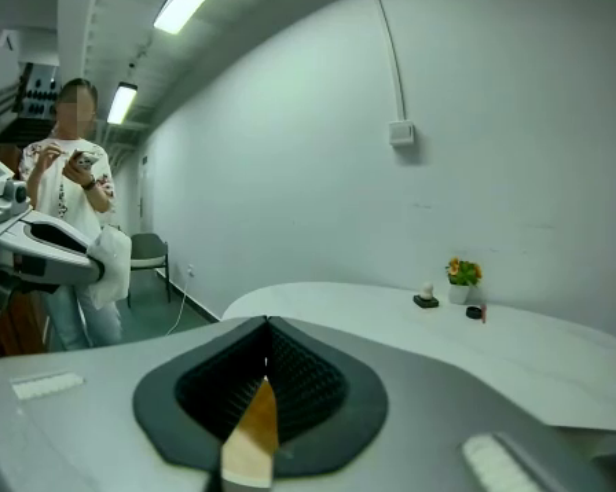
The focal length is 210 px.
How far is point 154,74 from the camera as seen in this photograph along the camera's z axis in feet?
4.923

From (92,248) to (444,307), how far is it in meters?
0.836

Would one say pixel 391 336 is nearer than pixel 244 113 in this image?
Yes

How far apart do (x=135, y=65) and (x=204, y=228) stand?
204.4 cm

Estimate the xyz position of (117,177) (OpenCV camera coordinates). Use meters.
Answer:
(-4.134, -1.404, 3.244)

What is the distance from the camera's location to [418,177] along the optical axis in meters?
0.694

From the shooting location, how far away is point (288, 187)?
1.024m

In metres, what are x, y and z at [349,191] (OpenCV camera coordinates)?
(0.178, -0.222, 0.849)

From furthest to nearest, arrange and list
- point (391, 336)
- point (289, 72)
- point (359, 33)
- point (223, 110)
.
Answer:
point (223, 110) → point (289, 72) → point (359, 33) → point (391, 336)

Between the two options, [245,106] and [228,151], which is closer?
[245,106]

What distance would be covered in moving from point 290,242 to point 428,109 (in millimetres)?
832

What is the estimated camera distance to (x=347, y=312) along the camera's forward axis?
0.627 meters

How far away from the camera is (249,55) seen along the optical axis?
1033 mm

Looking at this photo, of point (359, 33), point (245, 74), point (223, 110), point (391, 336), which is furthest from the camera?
point (223, 110)

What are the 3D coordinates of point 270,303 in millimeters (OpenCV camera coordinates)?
(-118, 186, 661)

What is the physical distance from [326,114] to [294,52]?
46.6 cm

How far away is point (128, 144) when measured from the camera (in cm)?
285.3

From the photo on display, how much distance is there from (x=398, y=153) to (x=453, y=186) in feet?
0.744

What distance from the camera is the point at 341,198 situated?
0.874 meters

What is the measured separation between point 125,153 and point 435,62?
4979mm

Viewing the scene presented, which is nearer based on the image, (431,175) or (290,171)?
(431,175)

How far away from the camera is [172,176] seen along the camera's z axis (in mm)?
1862

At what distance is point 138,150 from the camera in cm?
275.2
